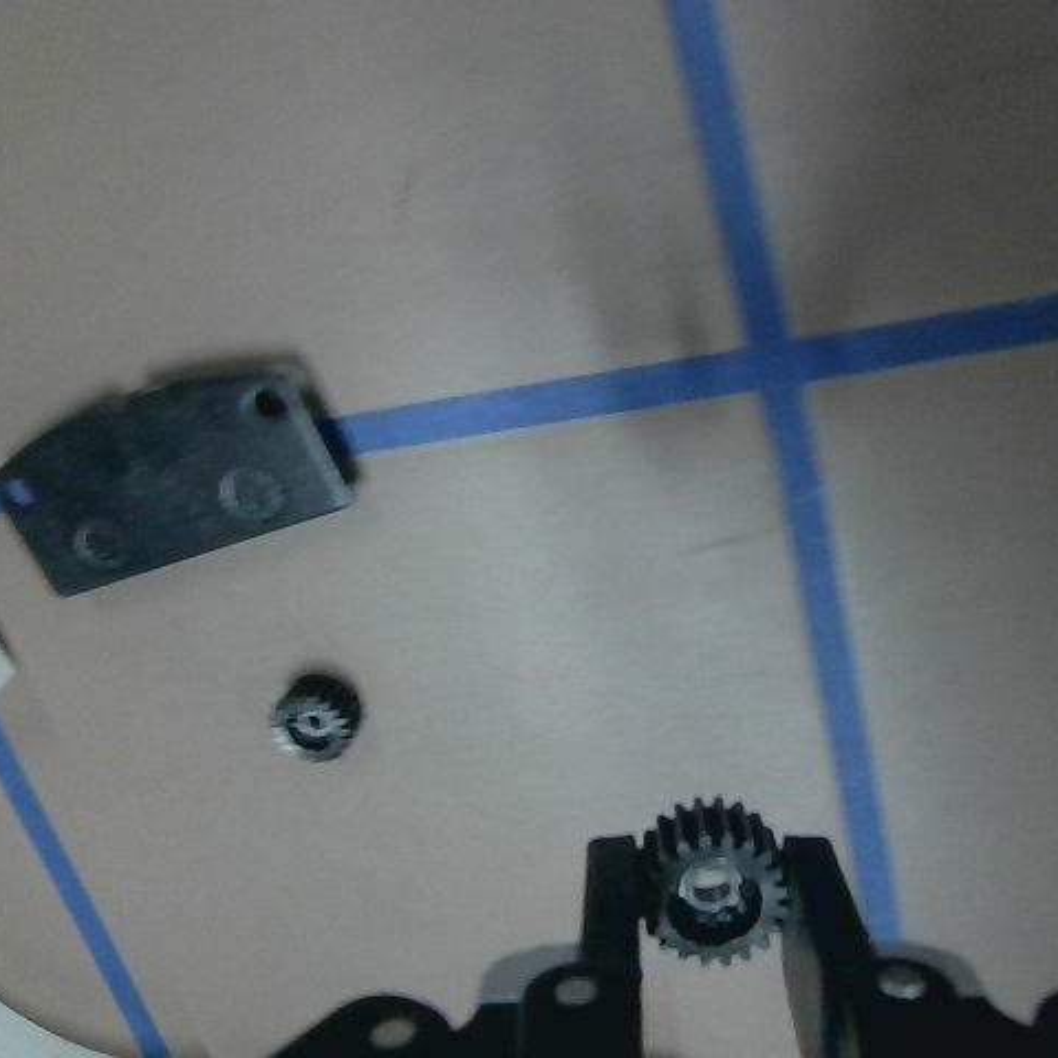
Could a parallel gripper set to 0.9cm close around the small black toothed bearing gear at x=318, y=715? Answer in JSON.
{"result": false}

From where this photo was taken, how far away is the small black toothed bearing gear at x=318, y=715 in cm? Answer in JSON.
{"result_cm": 26.7}

